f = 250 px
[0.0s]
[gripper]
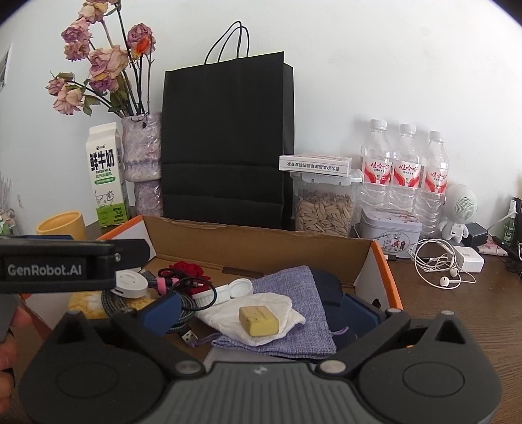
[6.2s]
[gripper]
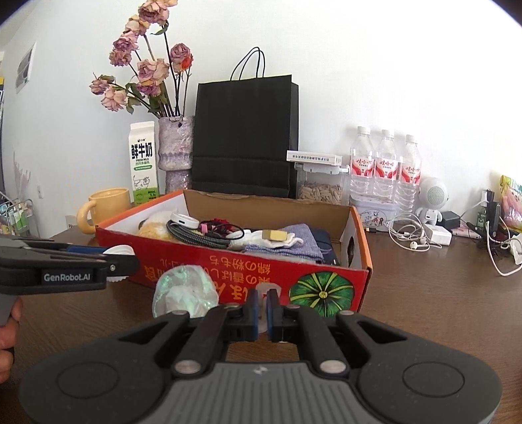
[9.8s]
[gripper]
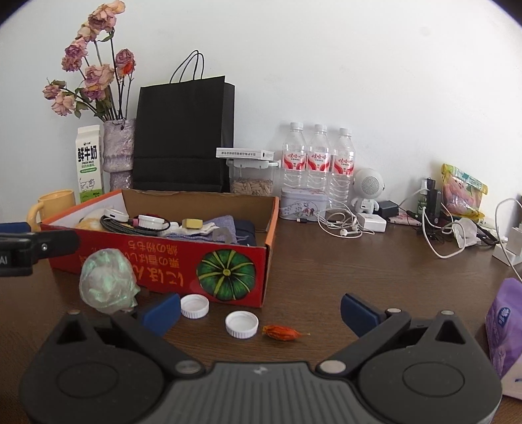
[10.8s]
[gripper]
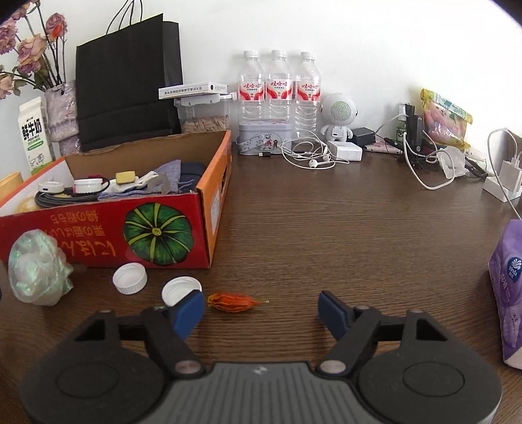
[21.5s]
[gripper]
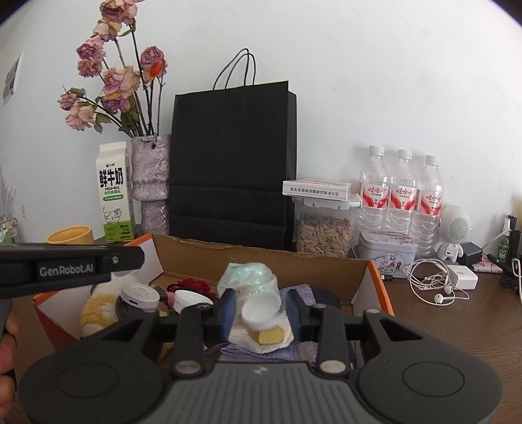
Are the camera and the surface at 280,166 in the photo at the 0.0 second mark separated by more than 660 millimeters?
no
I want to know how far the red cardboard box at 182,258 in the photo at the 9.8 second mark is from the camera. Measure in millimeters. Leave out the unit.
233
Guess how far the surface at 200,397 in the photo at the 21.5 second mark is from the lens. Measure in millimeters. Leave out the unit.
41
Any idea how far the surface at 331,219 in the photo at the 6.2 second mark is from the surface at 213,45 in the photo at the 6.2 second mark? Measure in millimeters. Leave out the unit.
624
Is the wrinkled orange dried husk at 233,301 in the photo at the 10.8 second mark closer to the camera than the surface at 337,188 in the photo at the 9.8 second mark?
yes
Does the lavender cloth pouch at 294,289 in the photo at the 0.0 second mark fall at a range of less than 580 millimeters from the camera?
yes
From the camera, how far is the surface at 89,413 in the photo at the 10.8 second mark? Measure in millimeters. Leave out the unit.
28
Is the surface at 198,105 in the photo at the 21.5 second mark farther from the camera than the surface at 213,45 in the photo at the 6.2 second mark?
no
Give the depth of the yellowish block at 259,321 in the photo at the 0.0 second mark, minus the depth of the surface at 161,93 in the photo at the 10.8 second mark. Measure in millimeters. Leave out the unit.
-232
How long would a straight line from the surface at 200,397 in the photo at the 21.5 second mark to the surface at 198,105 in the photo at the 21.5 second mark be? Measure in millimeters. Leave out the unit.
506
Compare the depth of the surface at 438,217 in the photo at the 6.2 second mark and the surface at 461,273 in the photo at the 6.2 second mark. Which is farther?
surface at 438,217 in the photo at the 6.2 second mark
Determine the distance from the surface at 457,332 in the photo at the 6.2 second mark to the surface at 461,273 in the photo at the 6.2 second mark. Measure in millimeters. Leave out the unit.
176
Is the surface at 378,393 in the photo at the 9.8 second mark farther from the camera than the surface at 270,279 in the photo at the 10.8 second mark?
no
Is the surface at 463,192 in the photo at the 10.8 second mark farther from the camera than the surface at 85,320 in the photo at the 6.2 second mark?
yes
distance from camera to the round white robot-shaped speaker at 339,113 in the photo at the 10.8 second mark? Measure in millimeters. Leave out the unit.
508
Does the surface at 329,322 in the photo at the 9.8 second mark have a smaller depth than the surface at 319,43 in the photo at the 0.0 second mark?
yes
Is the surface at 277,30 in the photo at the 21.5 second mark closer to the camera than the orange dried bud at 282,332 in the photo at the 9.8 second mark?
no
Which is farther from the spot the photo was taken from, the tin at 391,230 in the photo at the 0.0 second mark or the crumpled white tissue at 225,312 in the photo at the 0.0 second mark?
tin
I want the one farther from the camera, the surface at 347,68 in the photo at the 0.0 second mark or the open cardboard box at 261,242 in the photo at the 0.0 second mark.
surface at 347,68 in the photo at the 0.0 second mark
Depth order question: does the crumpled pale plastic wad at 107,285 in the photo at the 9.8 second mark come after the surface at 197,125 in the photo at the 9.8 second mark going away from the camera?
no
